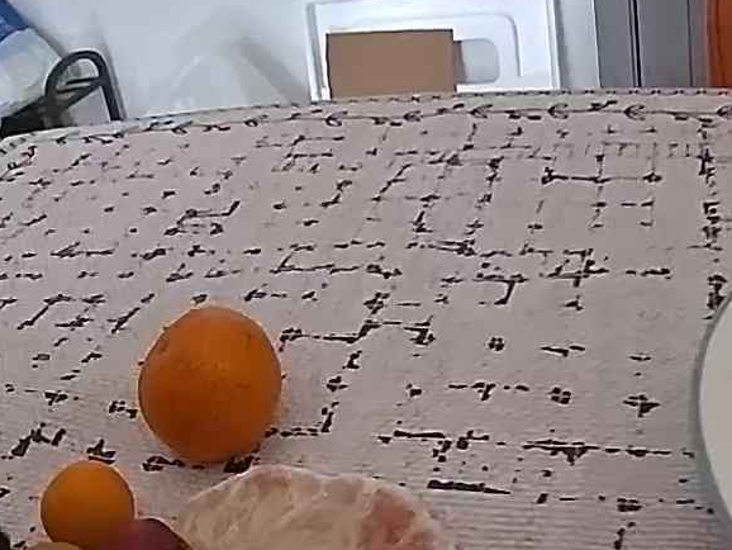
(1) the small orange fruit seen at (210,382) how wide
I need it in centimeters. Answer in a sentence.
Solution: A gripper closing on the small orange fruit seen at (210,382) needs an opening of about 4.0 cm.
